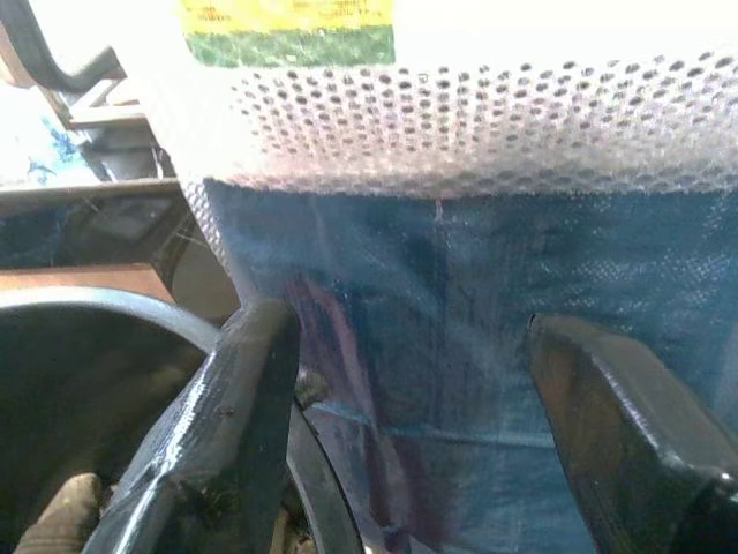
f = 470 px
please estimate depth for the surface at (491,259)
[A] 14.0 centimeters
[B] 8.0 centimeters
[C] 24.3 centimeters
C

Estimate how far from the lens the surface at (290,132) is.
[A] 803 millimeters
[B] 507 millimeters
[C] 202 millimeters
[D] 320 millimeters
C

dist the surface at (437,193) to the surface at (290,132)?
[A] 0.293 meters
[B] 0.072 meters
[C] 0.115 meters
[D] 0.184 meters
B

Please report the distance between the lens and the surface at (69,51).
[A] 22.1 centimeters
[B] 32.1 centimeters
B

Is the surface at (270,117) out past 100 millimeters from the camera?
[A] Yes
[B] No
A

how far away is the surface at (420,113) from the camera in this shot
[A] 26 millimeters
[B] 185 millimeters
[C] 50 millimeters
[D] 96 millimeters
B

